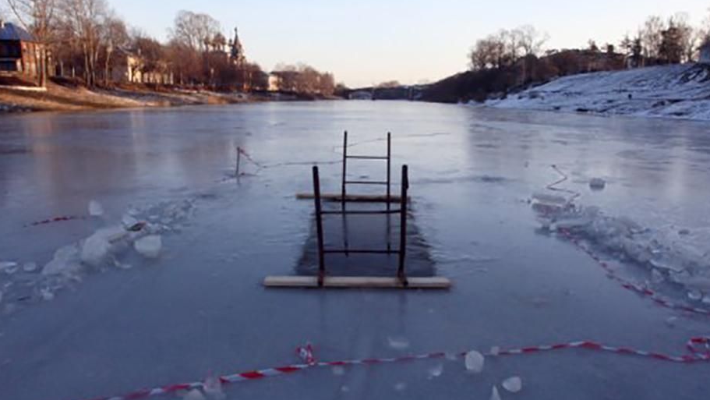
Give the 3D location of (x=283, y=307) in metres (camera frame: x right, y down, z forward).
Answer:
(-0.58, 0.88, 4.05)

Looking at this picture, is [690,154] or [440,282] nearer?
[440,282]

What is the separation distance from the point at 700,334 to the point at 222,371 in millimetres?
3426

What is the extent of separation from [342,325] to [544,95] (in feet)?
269

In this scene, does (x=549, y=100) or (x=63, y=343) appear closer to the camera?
(x=63, y=343)

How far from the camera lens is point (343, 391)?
9.59 ft

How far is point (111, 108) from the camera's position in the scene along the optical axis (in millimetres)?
51416

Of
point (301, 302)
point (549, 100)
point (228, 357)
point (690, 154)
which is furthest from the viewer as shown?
point (549, 100)

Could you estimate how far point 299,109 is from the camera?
208 ft

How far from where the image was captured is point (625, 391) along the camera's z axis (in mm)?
2874

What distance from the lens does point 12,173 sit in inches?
419

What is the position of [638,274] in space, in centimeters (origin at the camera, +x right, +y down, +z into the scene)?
(281, 73, 470)

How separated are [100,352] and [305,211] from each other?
4.06 metres

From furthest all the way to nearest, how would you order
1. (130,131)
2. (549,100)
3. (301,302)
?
(549,100) → (130,131) → (301,302)

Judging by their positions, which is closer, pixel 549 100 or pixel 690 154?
pixel 690 154

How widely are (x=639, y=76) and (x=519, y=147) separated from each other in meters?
65.8

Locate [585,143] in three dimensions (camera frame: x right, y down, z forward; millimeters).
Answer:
(8695, -2116, 17863)

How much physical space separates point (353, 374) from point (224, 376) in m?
0.79

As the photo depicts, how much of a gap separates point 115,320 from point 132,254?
1614mm

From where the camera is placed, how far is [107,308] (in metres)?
4.10

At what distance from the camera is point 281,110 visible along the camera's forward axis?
5786cm

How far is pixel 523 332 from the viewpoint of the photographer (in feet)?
11.8

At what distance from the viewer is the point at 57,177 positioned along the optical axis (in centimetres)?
1016
